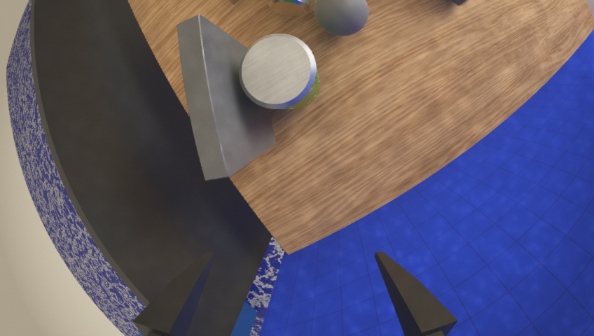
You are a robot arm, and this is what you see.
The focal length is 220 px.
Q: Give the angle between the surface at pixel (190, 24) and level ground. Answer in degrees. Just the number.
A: 0
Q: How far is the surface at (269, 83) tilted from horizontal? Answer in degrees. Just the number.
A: 0
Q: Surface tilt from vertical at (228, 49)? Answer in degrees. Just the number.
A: 0
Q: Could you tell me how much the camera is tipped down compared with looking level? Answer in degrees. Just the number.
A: 74
